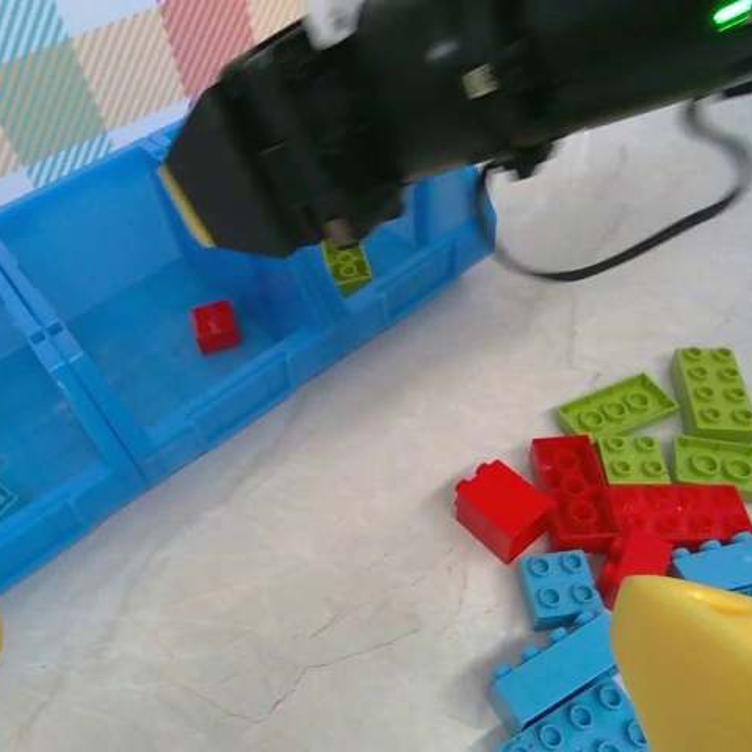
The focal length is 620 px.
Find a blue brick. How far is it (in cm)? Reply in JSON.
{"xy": [556, 580], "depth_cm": 30.4}
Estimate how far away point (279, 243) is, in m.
0.217
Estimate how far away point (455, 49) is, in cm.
15.8
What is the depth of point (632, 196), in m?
0.524
